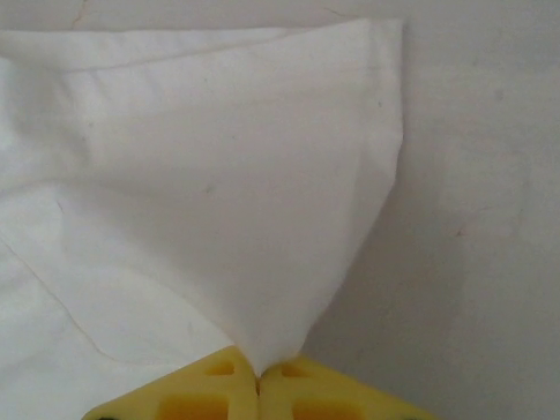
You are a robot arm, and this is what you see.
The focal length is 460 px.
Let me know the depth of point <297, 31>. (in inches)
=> 6.2 in
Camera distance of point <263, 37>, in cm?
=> 16.1 cm
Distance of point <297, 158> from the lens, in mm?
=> 160 mm
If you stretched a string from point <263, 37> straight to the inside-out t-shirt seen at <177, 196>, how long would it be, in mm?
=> 65 mm
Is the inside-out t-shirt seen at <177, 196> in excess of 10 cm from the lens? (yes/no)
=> yes
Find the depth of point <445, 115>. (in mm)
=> 152 mm
